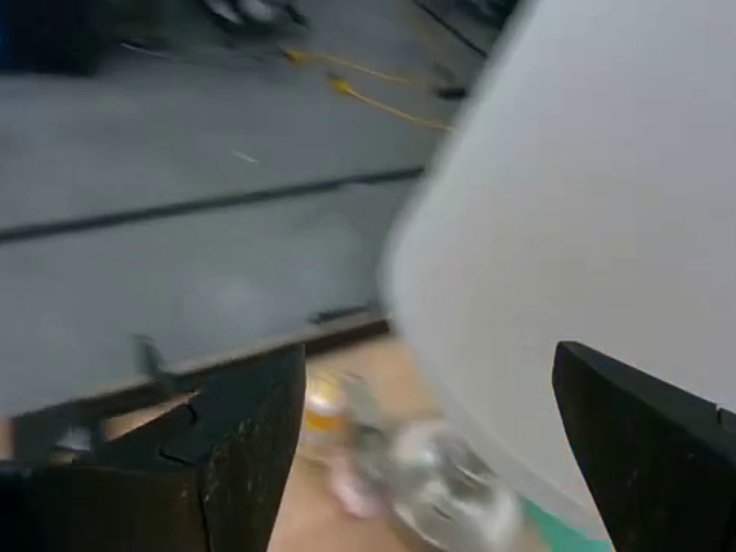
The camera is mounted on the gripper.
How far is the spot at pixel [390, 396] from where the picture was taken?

0.53 m.

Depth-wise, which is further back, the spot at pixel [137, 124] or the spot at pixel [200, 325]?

The spot at pixel [137, 124].

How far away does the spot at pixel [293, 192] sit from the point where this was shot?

2.06 m.

